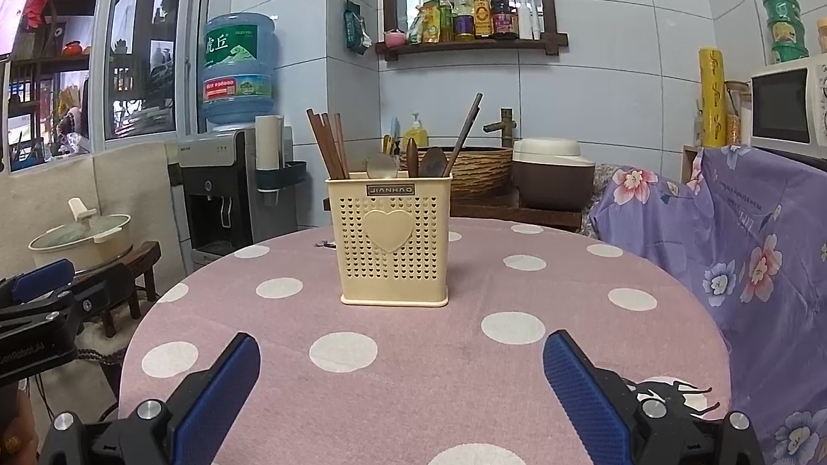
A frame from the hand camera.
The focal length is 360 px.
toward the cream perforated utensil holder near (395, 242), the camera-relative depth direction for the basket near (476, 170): closer
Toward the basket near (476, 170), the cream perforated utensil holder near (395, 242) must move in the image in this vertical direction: up.
